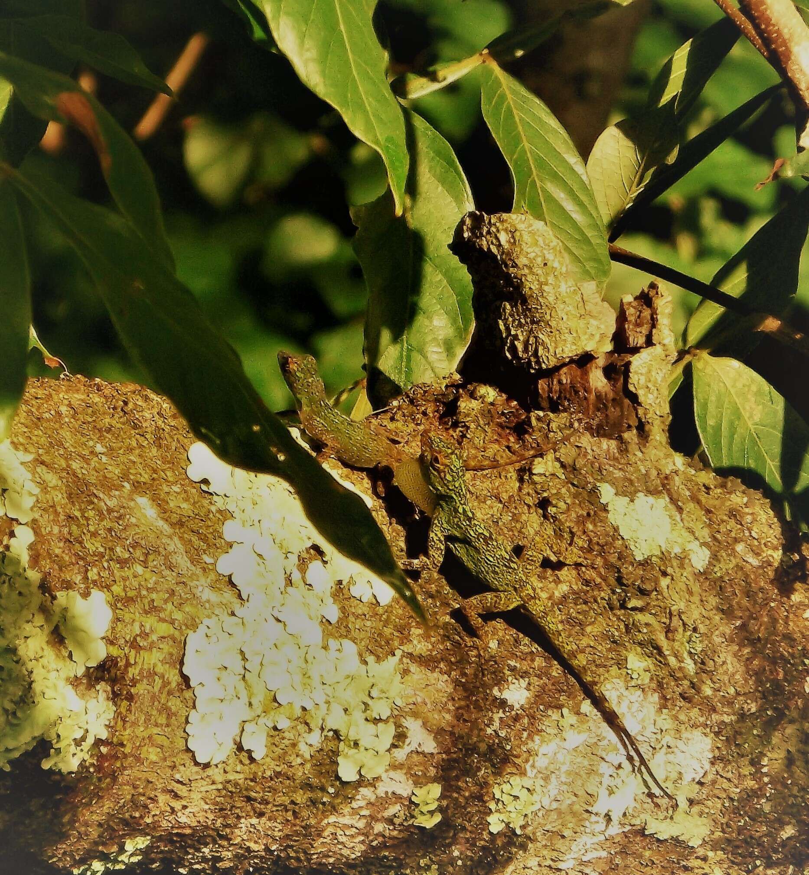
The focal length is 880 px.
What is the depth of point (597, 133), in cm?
35.5
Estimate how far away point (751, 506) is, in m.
0.377
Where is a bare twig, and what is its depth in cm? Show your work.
Location: (173, 84)
Edge pixels: (139, 139), (204, 33)
Size in pixels = sqrt((204 - 139)**2 + (139 - 33)**2) = 124 px
Physical size ~ 4.5 cm
Distance from the camera = focal length * physical size / size in pixels = 880 * 4.5 / 124 = 31.9 cm
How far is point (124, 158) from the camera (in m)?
0.312
